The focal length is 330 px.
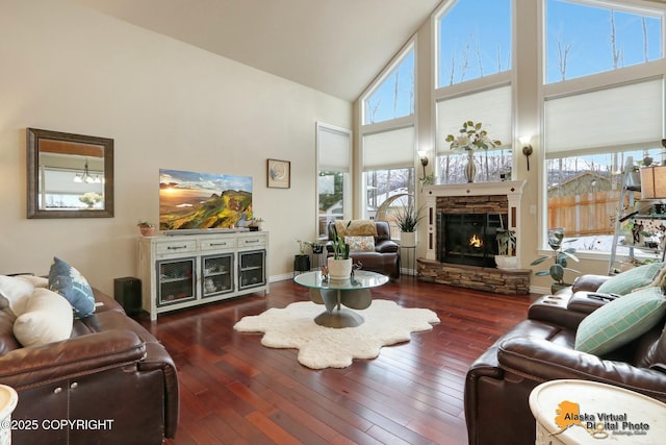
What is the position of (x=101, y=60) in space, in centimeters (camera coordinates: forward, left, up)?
(385, 268, 187)

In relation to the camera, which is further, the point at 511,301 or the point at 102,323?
the point at 511,301

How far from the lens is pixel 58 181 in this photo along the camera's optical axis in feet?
11.7

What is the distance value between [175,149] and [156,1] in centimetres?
171

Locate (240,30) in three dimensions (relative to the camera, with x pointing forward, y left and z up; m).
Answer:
(4.64, 1.29, 2.68)

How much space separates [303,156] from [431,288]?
3.18 metres

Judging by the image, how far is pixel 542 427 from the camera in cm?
88

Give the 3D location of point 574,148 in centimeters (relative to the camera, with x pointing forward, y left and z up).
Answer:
(459, -334, 102)

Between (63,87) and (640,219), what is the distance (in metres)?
6.59

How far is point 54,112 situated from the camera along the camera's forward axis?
11.7 feet

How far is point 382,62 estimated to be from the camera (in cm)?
641

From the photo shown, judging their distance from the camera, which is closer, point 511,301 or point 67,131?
point 67,131

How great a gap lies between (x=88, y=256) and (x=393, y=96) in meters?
5.65

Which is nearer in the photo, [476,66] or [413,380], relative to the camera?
[413,380]

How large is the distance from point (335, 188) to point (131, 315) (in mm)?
4226

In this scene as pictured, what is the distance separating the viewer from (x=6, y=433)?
936mm

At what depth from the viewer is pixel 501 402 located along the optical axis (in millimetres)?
1374

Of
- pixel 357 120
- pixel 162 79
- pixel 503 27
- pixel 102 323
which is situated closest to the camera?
pixel 102 323

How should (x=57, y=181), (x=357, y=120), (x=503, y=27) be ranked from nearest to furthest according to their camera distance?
(x=57, y=181) → (x=503, y=27) → (x=357, y=120)

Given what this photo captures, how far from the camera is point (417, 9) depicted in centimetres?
560

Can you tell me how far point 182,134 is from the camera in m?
4.54

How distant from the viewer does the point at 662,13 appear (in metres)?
4.00

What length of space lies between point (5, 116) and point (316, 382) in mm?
3927
